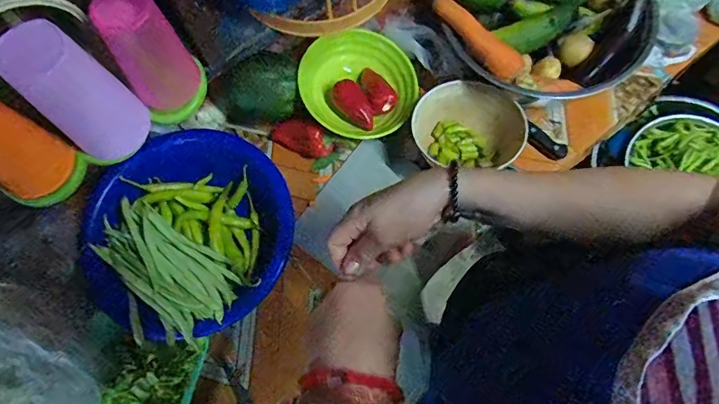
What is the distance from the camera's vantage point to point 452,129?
0.660 m

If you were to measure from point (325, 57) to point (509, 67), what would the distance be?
0.838ft

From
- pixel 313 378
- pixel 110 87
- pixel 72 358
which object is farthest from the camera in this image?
pixel 72 358

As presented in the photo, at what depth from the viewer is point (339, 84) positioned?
63.7 cm

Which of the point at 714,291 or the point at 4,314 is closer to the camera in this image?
the point at 714,291

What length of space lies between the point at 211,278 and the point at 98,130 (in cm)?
21.4

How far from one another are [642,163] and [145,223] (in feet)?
2.661

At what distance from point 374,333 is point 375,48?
0.463 meters

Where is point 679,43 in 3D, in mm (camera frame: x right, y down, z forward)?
(478, -236, 685)

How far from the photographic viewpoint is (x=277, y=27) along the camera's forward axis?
513mm

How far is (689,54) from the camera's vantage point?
69.2cm

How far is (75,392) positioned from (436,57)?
60.8 cm

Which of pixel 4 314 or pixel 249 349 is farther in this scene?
pixel 249 349

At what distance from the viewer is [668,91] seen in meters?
0.817

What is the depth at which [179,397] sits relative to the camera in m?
0.547

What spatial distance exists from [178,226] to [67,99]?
242 mm

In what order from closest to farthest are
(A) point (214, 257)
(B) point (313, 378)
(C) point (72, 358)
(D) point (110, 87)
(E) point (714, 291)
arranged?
(E) point (714, 291)
(B) point (313, 378)
(D) point (110, 87)
(C) point (72, 358)
(A) point (214, 257)

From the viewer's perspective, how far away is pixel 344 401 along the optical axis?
291 millimetres

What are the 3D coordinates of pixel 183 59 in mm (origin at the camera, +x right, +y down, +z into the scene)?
(-182, -147, 462)

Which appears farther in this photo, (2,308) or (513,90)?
(513,90)

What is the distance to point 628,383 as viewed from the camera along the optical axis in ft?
0.591

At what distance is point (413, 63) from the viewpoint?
2.201 feet

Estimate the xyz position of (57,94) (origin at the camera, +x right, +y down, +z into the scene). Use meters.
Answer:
(-0.269, -0.096, 0.397)
